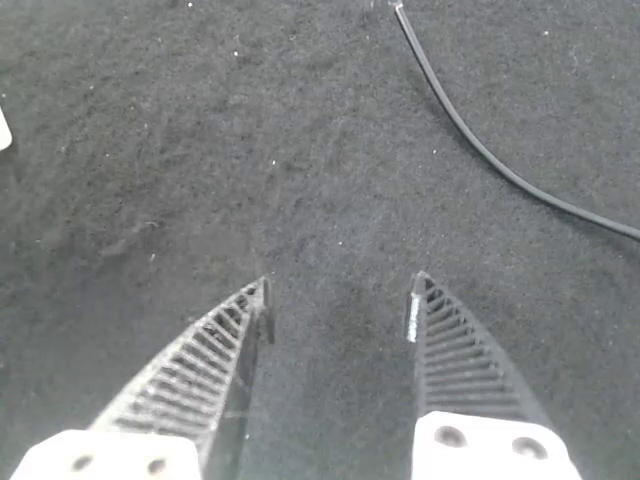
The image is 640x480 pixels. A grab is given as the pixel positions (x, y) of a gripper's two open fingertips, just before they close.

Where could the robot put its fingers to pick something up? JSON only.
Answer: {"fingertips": [[412, 140], [481, 91]]}

